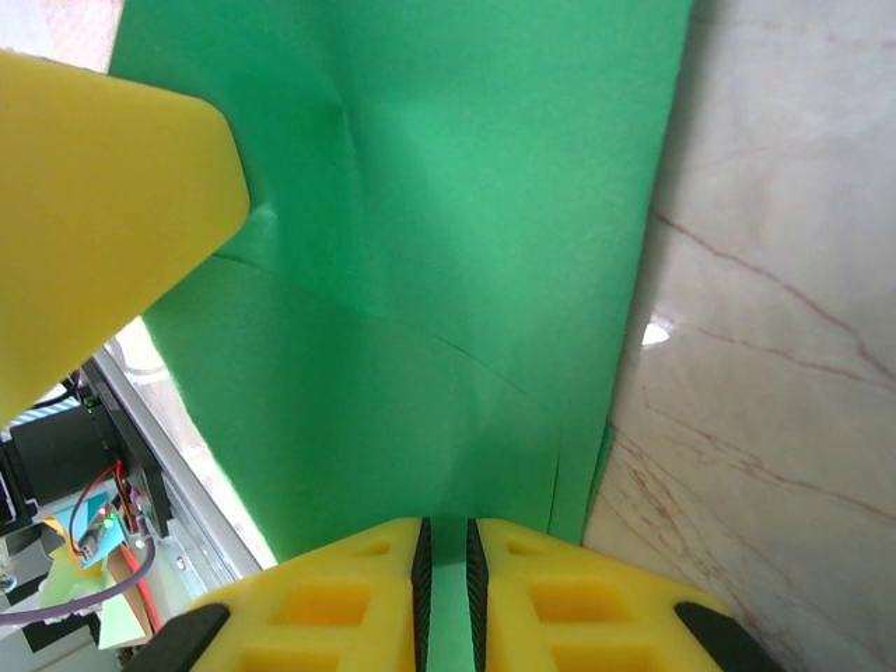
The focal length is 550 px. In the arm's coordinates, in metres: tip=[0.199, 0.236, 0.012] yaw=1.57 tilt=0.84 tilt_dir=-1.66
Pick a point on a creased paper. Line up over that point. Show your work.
Creased paper: at (420, 280)
Going straight down, the gripper lands at: (457, 540)
Gap right in the picture: about -0.007 m
Gap up in the picture: about 0.045 m
Picture right, in the arm's axes = (cos(yaw), sin(yaw)) = (cos(1.57), sin(1.57)) = (0.001, 1.000)
Picture up, in the arm's axes = (-sin(yaw), cos(yaw)) = (-1.000, 0.001)
Move = gap right * picture right + gap up * picture up = -0.007 * (0.001, 1.000) + 0.045 * (-1.000, 0.001) = (-0.045, -0.007) m
Goal = tip + move = (0.199, 0.236) + (-0.045, -0.007) = (0.154, 0.229) m
Length of the move = sqrt((-0.045)^2 + (-0.007)^2) = 0.046 m
Lined up before the move (within 0.02 m)? 0.046 >= 0.02, so no
